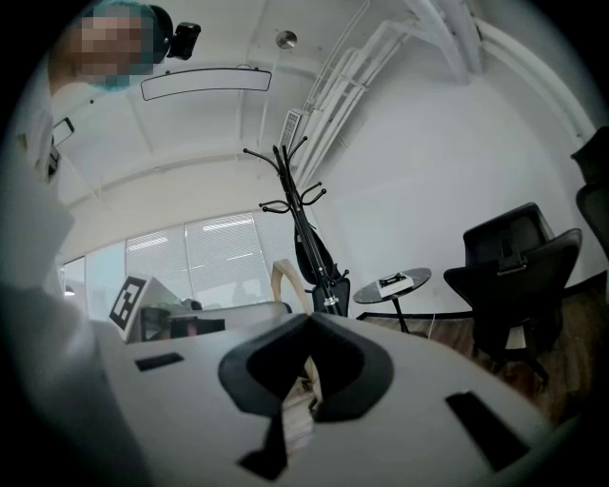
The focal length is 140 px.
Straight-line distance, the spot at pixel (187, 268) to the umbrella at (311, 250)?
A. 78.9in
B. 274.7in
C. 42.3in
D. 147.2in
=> A. 78.9in
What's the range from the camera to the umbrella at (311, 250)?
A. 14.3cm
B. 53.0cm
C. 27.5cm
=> B. 53.0cm
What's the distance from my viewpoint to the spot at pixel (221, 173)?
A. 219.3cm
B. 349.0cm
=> A. 219.3cm
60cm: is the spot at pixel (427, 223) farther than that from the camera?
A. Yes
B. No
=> A. Yes
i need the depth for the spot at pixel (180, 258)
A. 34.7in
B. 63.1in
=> B. 63.1in
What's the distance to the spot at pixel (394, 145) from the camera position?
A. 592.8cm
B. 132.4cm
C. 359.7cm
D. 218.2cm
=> B. 132.4cm
